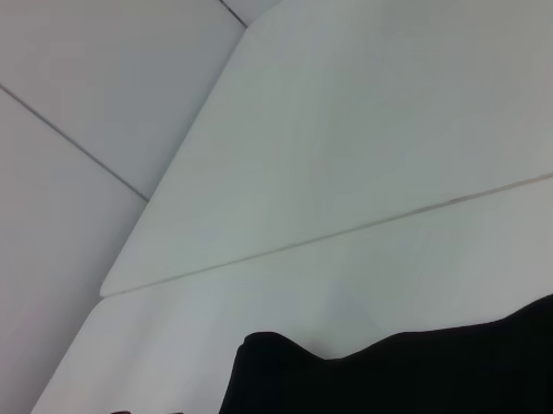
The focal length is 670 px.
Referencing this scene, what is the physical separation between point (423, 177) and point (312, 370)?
0.184 m

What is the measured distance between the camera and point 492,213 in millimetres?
442

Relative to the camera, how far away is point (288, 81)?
0.876 metres

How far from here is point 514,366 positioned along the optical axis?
0.331m

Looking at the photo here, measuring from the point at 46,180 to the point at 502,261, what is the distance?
0.680 m

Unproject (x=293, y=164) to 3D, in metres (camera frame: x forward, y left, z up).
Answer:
(0.709, -0.018, 0.045)

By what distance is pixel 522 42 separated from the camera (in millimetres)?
541

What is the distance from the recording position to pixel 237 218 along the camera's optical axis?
28.67 inches

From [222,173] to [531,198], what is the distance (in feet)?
1.564

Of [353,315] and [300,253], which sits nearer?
[353,315]

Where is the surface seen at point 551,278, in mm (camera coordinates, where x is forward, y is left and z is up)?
(375, -152, -39)

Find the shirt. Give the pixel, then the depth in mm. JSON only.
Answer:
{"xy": [409, 400], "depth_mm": 363}

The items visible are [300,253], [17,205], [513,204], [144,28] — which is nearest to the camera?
[513,204]

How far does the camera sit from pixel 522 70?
1.696 ft

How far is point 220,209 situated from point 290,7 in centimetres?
43.6

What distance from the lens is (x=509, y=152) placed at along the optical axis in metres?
0.468

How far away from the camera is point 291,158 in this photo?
0.723 m

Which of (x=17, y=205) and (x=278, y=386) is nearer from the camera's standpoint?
(x=278, y=386)
